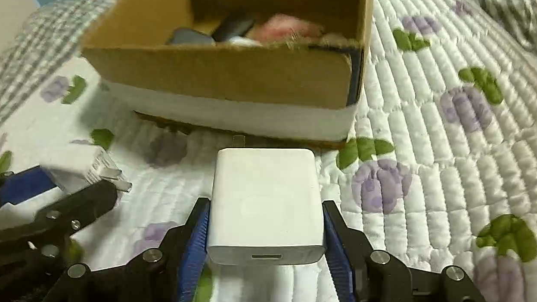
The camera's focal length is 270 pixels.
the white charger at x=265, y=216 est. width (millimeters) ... 48
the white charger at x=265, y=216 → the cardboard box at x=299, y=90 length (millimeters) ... 77
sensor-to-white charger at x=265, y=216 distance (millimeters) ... 107
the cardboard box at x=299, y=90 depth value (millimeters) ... 151
